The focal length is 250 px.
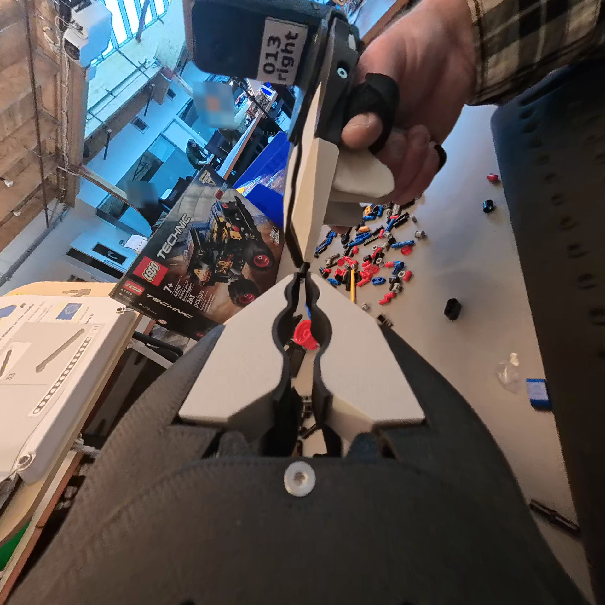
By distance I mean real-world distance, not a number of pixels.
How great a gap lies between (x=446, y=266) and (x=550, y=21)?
160 millimetres

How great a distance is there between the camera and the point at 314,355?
290 mm

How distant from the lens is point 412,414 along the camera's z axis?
6.5 cm

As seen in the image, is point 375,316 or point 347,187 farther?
point 375,316

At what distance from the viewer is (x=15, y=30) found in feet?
10.911

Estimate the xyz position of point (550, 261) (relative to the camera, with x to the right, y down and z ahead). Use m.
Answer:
(0.150, -0.025, 0.154)

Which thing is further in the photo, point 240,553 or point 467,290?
point 467,290

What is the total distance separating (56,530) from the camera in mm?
1307

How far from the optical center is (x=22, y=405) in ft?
0.944

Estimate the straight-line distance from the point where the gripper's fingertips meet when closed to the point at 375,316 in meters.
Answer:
0.130

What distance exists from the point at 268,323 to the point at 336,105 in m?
0.125

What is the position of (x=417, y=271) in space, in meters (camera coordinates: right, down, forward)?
(0.111, -0.030, 0.243)

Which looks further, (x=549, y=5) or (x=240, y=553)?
(x=549, y=5)

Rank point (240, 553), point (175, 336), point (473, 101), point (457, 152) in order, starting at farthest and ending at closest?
point (175, 336) → point (457, 152) → point (473, 101) → point (240, 553)

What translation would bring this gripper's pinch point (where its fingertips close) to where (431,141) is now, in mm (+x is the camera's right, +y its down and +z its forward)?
(101, -110, 47)

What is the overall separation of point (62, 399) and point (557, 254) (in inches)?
18.13

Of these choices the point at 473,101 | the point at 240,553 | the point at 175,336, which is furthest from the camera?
the point at 175,336

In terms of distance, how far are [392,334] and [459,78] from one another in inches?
8.01

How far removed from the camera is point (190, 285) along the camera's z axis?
1.106 ft

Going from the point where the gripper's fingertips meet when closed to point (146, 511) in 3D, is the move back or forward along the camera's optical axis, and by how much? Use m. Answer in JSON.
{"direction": "back", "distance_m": 0.107}

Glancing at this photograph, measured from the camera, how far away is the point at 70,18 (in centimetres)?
301.6

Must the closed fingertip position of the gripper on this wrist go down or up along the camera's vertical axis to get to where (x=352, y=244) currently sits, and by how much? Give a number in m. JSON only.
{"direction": "up", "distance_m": 0.061}

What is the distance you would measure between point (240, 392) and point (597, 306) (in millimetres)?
177

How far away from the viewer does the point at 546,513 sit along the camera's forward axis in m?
0.117

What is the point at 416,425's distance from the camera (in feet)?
0.206

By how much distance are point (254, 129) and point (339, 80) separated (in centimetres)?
291.0

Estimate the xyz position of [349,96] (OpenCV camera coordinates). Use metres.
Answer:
(0.027, -0.115, 0.142)
